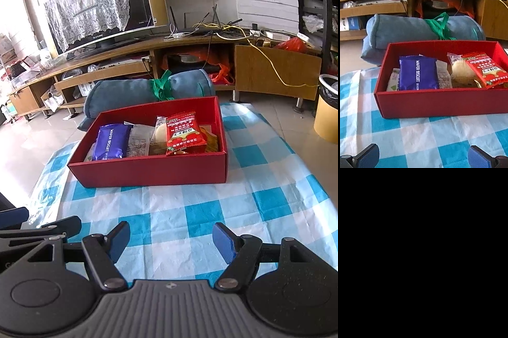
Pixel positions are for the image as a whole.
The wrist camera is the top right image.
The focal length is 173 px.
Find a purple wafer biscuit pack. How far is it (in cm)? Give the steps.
Position in the image: (418, 72)
Edge pixels: (399, 73), (437, 71)
Apparent size = √((437 − 399)² + (73 − 71)²) = 38 px
Actual size ≈ 7.3 cm
Distance from the camera = focal length × actual size / apparent size = 173 × 7.3 / 38 = 33.2 cm
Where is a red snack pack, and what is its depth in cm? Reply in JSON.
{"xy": [488, 68], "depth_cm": 31.8}
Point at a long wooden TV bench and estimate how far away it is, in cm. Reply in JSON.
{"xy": [378, 5], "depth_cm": 79.8}
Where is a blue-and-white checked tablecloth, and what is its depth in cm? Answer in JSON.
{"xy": [434, 137], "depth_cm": 30.6}
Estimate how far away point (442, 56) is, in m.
0.43
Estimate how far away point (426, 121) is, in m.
0.33
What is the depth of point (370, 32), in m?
0.40
